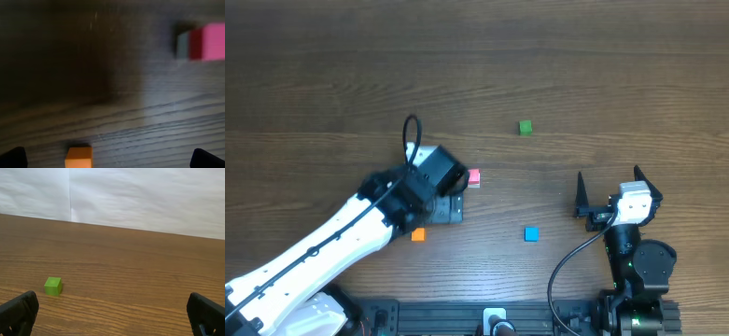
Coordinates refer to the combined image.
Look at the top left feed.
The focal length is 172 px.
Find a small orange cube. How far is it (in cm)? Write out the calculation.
Location: (79, 164)
Endpoints: (64, 164), (92, 163)
Apparent span = √((92 - 64)² + (164 - 163)²) = 28 px
Real span ≈ 2.7 cm
Distance from the camera = focal length × real span / apparent span = 172 × 2.7 / 28 = 16.6 cm
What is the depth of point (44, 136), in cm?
18.8
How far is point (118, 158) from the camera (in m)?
0.194
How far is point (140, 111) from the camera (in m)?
0.186
